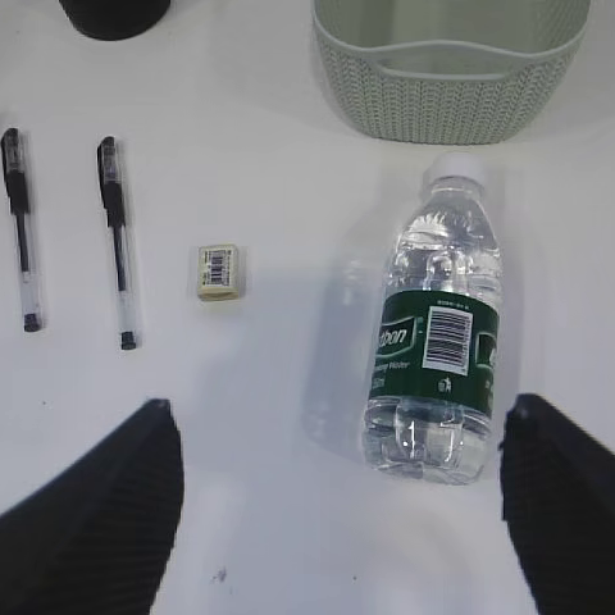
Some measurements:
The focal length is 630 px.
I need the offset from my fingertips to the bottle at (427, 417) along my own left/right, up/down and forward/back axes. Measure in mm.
43 mm to the right, 99 mm down and 132 mm forward
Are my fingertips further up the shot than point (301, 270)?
no
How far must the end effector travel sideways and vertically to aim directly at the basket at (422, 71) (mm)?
50 mm to the right and 37 mm up
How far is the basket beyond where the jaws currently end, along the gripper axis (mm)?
249 mm
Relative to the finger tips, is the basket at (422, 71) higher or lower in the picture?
higher
